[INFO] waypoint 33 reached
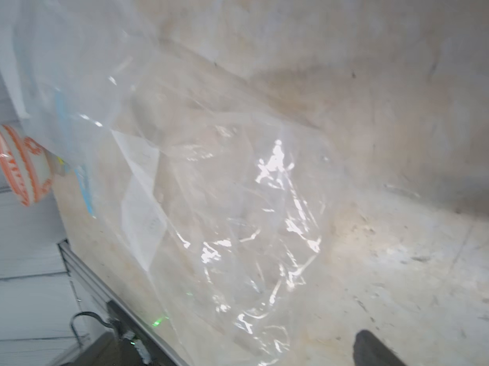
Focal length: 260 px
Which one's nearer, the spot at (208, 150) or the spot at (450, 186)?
spot at (450, 186)

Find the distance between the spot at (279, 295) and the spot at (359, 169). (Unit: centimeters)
10.6

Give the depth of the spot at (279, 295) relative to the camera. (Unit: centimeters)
18.9

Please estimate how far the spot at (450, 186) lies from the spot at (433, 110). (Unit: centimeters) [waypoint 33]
2.9

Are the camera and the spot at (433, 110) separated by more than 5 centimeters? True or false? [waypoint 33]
True.

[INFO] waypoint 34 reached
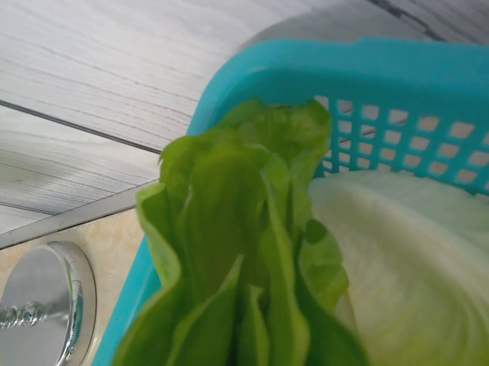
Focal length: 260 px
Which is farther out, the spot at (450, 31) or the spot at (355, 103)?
spot at (450, 31)

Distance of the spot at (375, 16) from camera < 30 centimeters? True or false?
True.

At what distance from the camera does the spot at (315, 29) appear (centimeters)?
13.4

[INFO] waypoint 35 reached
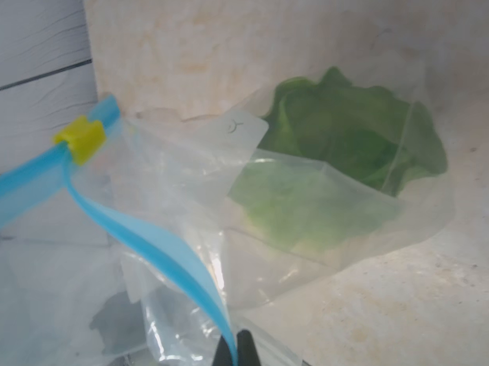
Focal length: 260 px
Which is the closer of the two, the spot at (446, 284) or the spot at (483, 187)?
spot at (483, 187)

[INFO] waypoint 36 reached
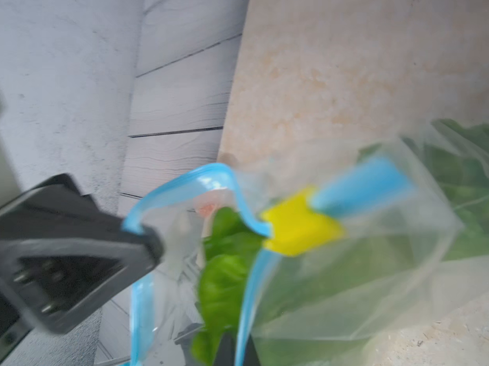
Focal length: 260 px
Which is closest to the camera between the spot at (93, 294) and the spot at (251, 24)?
spot at (93, 294)

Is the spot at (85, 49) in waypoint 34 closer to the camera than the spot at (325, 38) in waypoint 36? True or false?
True.

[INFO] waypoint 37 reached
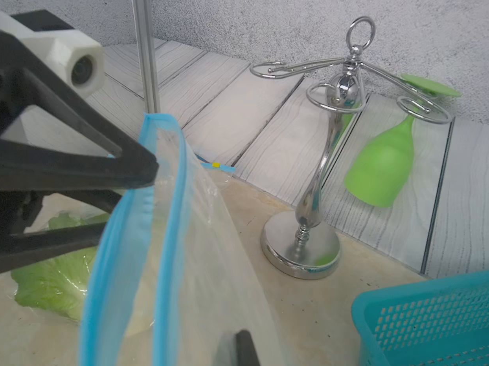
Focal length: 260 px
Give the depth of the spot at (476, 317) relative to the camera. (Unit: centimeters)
35.5

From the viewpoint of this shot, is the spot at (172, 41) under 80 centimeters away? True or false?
True.

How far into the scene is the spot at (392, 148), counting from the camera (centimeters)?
37.4

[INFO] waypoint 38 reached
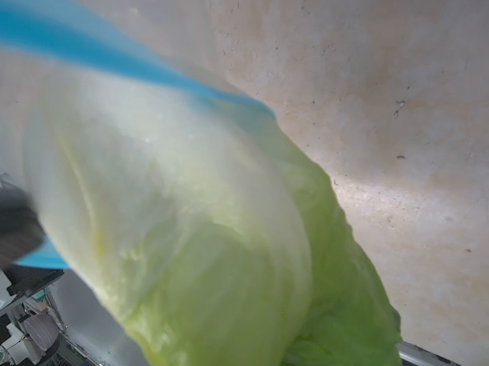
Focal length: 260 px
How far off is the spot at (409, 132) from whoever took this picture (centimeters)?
19.4

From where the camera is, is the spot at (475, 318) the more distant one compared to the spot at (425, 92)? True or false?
True.

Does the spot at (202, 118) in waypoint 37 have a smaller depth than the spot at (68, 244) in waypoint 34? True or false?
False.

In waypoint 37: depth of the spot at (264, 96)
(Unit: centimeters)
54.4

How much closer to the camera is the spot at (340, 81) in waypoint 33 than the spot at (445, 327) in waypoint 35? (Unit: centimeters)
11.2

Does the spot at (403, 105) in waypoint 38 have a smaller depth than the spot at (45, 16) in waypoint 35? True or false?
True.

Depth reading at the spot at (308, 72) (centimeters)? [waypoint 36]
47.4

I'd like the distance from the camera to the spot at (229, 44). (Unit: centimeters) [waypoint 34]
13.7

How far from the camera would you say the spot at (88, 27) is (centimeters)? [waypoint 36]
50.1

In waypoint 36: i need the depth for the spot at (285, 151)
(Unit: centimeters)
49.2

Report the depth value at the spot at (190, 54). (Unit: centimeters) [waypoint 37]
60.4

